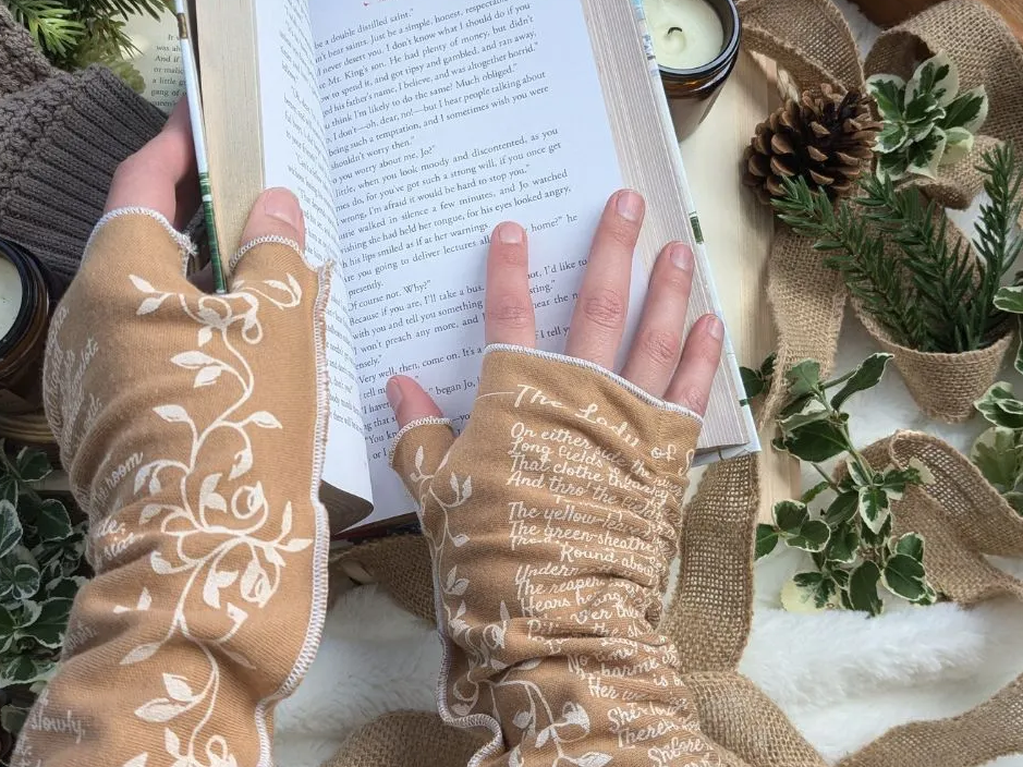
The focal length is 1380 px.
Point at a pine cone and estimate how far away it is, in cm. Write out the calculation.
Location: (813, 144)
Edge pixels: (743, 174), (873, 118)
Apparent size = √((873 − 743)² + (174 − 118)²) = 142 px
Actual size ≈ 6.2 cm
Depth = focal length × actual size ÷ apparent size = 1380 × 6.2 ÷ 142 = 60.3 cm
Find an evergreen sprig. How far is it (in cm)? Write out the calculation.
Location: (918, 253)
Edge pixels: (778, 210), (1001, 277)
Apparent size = √((1001 − 778)² + (277 − 210)²) = 233 px
Actual size ≈ 10.3 cm
Depth = focal length × actual size ÷ apparent size = 1380 × 10.3 ÷ 233 = 61.0 cm
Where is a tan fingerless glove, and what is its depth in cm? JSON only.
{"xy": [593, 699], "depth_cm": 50.6}
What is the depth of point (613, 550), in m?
0.532
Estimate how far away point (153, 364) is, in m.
0.467
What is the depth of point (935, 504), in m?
0.610
